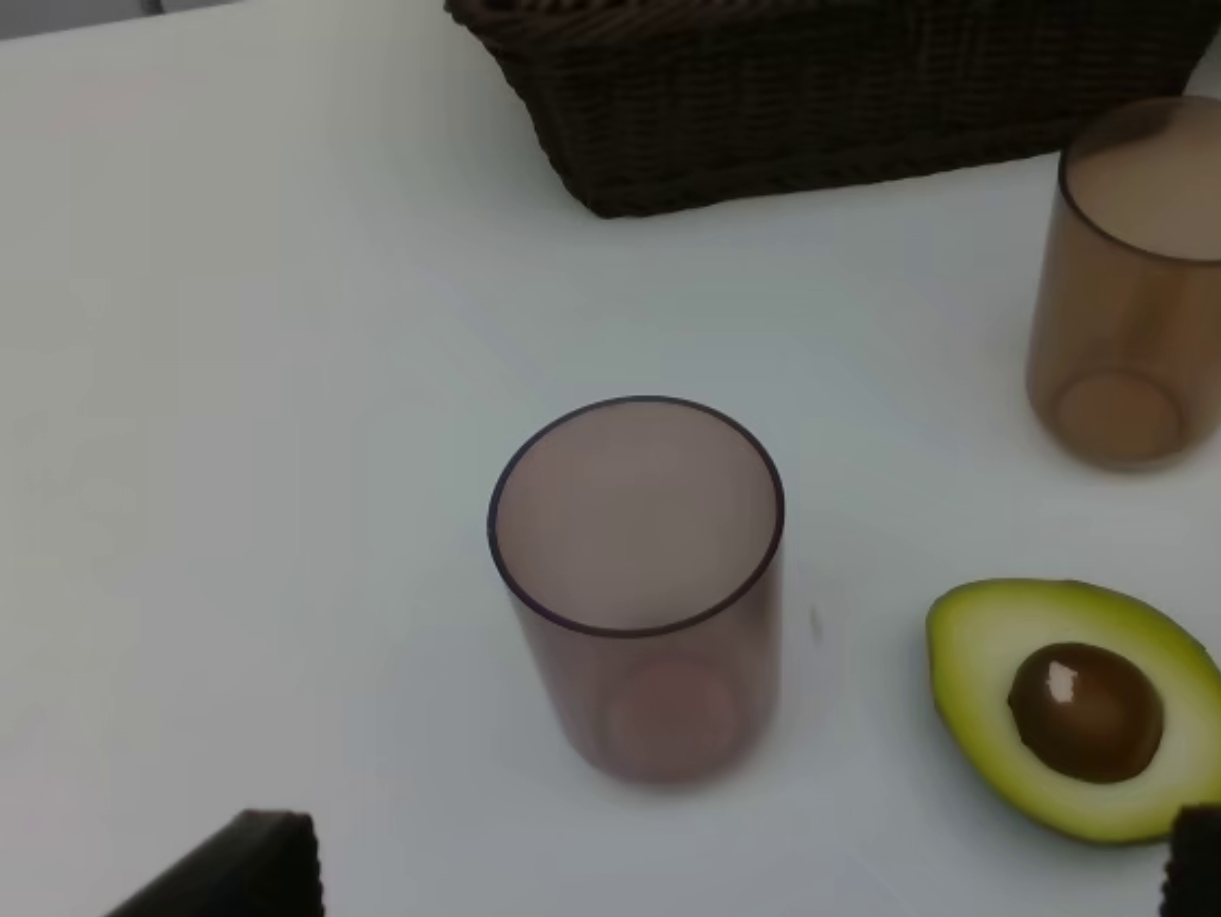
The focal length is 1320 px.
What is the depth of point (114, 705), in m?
0.410
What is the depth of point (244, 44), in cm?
60.0
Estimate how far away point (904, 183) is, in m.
0.524
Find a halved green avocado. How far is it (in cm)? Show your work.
Pixel: (996, 631)
Opposite edges: (1088, 585), (1088, 839)
Size in the image = 839 - 585 = 254 px
Real size ≈ 7.1 cm
Distance from the camera = focal length · real size / size in the image = 1320 · 7.1 / 254 = 36.9 cm
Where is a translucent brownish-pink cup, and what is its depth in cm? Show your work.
Pixel: (635, 516)
Opposite edges: (636, 398), (636, 781)
Size in the image = 781 - 398 = 383 px
Real size ≈ 10.9 cm
Distance from the camera = focal length · real size / size in the image = 1320 · 10.9 / 383 = 37.6 cm
